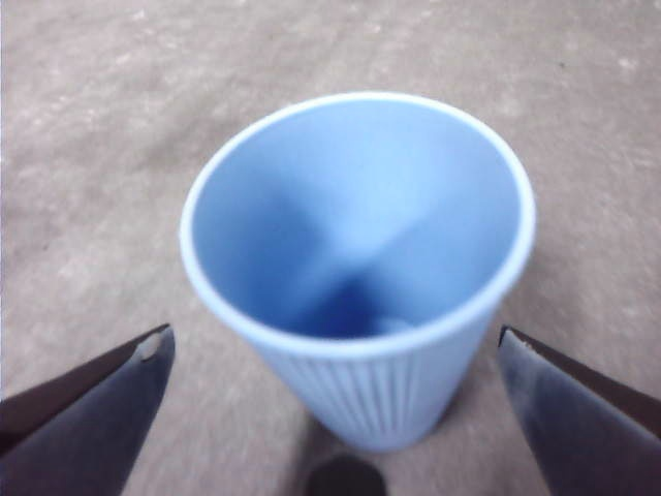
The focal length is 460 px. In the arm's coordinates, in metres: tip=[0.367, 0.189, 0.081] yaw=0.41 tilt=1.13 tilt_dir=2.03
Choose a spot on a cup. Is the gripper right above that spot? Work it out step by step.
Cup: pixel (356, 235)
Where the gripper would land: (353, 429)
Offset right in the image ≈ 0.006 m
Offset up in the image ≈ 0.046 m
Image right, in the arm's axes = (cos(yaw), sin(yaw)) = (cos(0.41), sin(0.41)) = (0.917, 0.399)
Image up, in the arm's axes = (-sin(yaw), cos(yaw)) = (-0.399, 0.917)
Move = offset right * image right + offset up * image up = 0.006 * (0.917, 0.399) + 0.046 * (-0.399, 0.917) = (-0.013, 0.045) m
Target = tip + move = (0.367, 0.189) + (-0.013, 0.045) = (0.354, 0.234) m
Length of the move = sqrt((-0.013)^2 + 0.045^2) = 0.047 m
Lined up (within 0.02 m)? 0.047 >= 0.02, so no
